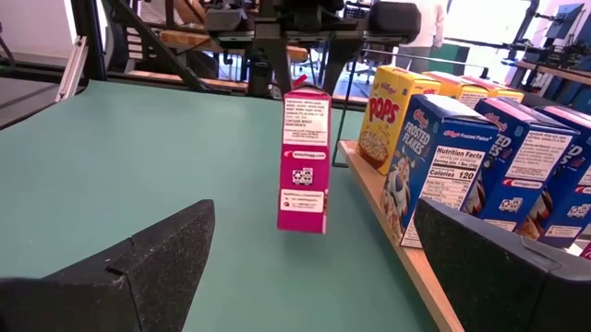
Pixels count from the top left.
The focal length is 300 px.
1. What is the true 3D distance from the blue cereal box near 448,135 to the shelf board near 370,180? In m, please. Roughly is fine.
0.16 m
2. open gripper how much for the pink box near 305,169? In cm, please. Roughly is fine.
4 cm
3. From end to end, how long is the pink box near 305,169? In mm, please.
125 mm
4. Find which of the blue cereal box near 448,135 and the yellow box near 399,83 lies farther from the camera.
The yellow box
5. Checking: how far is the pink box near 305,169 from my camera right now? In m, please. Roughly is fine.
0.26 m
